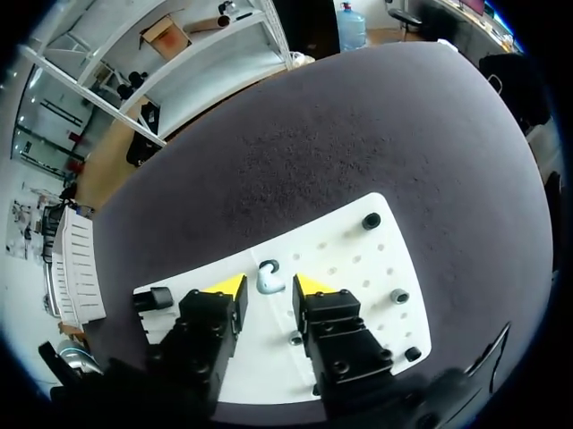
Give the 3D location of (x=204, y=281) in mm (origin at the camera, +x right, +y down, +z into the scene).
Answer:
(-64, 66, 153)

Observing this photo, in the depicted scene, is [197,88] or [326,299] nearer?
[326,299]

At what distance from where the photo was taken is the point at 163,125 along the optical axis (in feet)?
3.940

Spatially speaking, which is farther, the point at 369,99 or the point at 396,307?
the point at 369,99

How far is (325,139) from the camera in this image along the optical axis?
0.526 feet

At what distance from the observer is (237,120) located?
0.642ft

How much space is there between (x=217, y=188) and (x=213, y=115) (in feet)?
0.341

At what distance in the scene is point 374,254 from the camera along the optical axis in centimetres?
12.1

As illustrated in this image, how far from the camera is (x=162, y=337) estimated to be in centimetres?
15.3

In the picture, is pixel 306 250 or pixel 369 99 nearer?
pixel 306 250

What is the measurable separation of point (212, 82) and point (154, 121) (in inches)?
23.67

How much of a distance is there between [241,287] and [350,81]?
0.226m

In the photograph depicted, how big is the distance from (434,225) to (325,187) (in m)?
0.103

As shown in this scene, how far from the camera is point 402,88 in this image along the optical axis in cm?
14.8

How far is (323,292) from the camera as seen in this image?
8.6 cm

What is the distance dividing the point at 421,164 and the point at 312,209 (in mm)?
110

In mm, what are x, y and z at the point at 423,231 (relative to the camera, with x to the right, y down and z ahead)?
(120, 18, 119)

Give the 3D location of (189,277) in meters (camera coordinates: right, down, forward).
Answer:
(-0.082, 0.066, 0.159)

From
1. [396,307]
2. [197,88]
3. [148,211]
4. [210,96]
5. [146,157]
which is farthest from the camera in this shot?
[146,157]

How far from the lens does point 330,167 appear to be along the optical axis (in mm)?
153

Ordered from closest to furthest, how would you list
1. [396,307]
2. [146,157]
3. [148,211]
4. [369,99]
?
[396,307], [369,99], [148,211], [146,157]

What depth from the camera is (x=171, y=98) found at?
1277 mm

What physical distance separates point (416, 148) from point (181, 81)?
180.1cm
